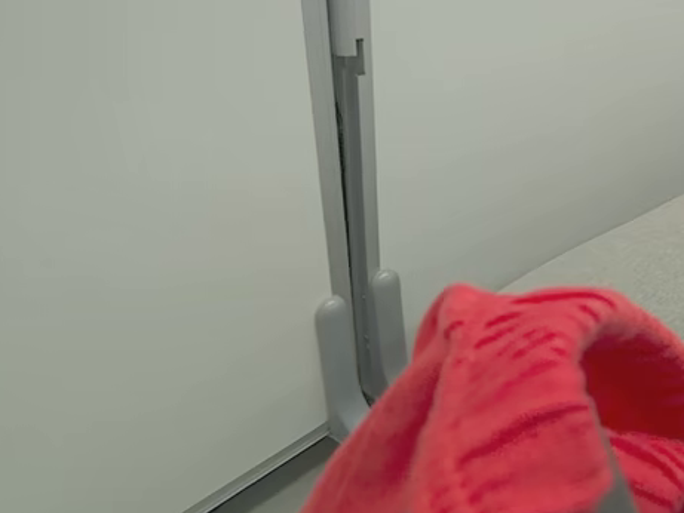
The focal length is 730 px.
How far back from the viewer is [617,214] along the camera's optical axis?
113.5cm

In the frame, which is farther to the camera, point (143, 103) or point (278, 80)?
point (278, 80)

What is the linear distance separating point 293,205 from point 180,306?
138 mm

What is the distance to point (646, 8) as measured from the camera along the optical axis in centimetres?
98.2

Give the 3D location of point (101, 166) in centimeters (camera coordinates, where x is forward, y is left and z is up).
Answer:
(61.0, 17.4, 6.6)

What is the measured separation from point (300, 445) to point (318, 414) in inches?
1.58

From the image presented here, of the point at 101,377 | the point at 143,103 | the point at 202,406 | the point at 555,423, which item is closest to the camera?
the point at 555,423

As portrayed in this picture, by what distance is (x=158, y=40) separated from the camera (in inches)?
23.83

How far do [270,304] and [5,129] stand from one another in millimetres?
280

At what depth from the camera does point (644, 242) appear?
0.63 metres

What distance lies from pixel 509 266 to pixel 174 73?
538 mm

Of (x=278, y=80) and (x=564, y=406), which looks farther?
(x=278, y=80)

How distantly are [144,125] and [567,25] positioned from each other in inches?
21.10

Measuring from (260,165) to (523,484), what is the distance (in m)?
0.64

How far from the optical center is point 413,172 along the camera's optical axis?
2.683 feet

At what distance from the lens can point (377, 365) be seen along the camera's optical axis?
88.0 centimetres

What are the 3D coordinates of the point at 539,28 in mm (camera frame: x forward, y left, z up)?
(861, -232, 275)

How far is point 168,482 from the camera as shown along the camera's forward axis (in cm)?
75.3

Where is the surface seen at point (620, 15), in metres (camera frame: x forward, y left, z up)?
(0.952, -0.372, 0.332)

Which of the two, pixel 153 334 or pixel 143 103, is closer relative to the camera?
pixel 143 103

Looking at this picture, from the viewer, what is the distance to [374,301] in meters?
0.85

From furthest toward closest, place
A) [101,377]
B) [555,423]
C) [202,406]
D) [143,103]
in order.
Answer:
[202,406] > [101,377] > [143,103] > [555,423]

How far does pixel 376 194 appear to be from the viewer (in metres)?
0.80
